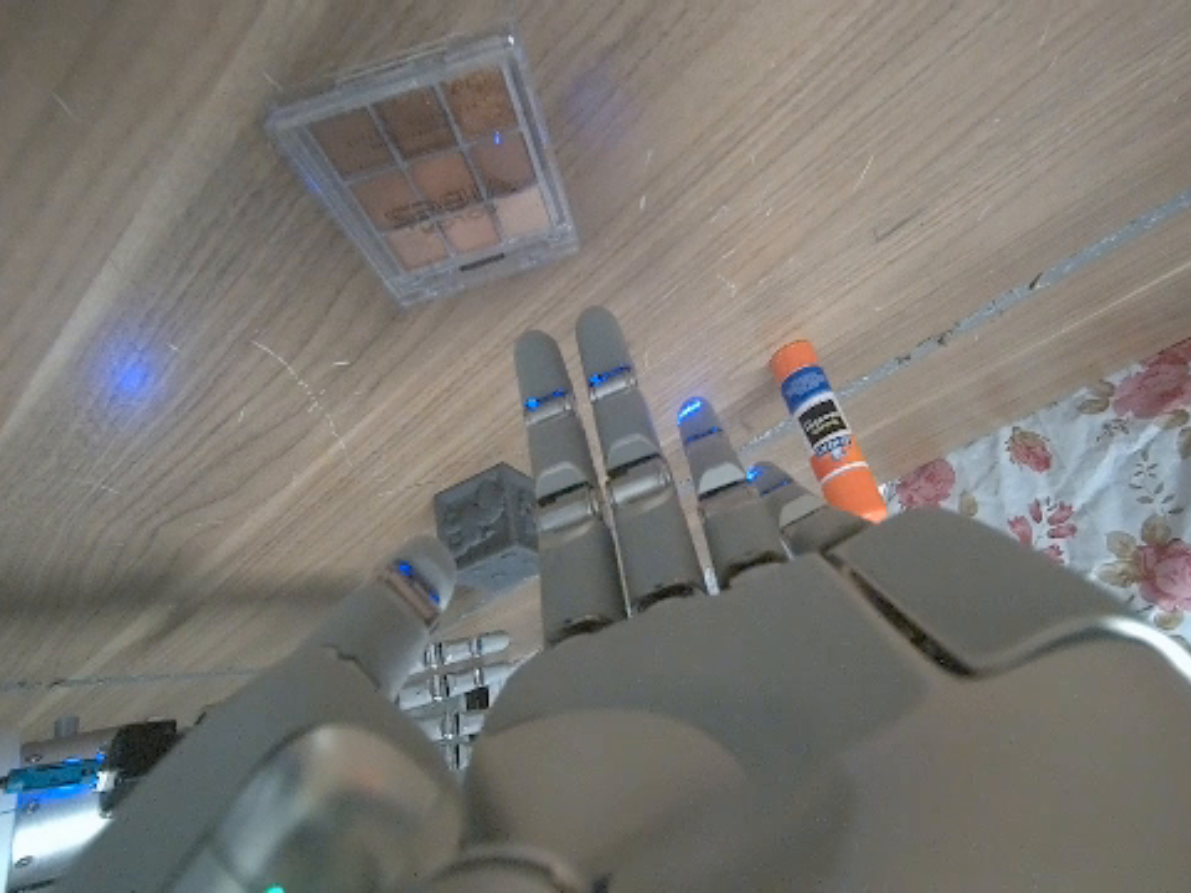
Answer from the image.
1. Tell me how wide the brown pans near (425,194) is. Round it. Write numbers in words.
six centimetres
2. quick check: the orange cap near (854,492) or the brown pans near (425,194) closer to cam?
the brown pans
